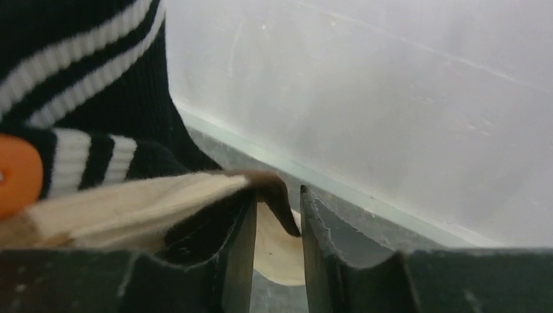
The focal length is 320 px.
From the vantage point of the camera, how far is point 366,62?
29.6cm

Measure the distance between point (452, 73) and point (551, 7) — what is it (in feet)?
0.242

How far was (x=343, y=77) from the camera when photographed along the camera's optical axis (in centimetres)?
32.3

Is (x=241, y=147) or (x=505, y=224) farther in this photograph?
(x=241, y=147)

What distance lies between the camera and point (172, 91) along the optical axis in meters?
0.495

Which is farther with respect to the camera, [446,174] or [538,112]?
[446,174]

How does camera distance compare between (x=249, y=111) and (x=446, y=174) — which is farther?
(x=249, y=111)

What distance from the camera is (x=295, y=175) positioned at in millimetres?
456

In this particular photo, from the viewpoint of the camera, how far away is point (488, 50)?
0.238 metres

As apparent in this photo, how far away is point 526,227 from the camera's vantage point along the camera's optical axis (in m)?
0.357

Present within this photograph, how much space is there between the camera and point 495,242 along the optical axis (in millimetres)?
401

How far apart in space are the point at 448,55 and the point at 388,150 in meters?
0.137

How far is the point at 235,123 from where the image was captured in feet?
1.568

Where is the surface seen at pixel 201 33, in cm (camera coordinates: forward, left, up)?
(37.0, 8.7, 14.3)

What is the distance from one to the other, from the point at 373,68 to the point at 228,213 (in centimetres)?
24.2

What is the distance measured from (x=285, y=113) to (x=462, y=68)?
0.678 feet

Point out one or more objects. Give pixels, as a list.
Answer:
- beige sock (117, 205)

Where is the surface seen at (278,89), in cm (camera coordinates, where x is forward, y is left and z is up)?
(38.0, -0.2, 8.0)
